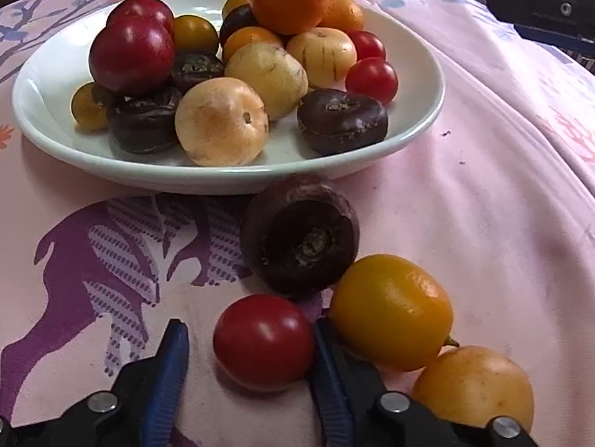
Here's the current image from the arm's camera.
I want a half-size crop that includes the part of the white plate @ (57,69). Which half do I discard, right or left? right
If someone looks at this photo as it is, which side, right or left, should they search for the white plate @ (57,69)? left
